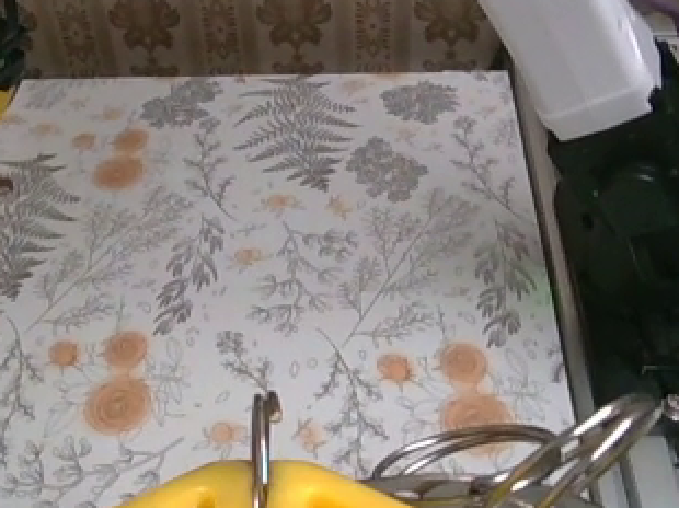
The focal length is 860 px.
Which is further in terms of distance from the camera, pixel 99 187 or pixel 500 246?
pixel 99 187

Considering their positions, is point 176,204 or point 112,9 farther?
point 112,9

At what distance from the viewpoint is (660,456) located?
1.540ft

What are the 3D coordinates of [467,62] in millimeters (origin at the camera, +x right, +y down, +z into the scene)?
(117, -177, 793)

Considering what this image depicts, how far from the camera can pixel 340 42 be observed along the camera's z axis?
2.566 feet

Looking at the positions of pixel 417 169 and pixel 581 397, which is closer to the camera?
pixel 581 397

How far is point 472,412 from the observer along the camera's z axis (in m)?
0.488

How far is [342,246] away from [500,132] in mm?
171

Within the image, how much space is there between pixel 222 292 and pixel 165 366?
6.7 cm

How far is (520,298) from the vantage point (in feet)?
1.793

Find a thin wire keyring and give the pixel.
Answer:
(261,436)

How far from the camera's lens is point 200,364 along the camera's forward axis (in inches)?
20.23

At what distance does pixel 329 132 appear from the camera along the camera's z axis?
0.674m

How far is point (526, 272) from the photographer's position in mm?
562

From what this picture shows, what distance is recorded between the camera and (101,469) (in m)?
0.464

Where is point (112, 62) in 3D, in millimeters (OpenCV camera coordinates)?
(-222, -188, 808)

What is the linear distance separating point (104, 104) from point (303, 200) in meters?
0.221

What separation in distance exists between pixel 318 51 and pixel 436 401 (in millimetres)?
409
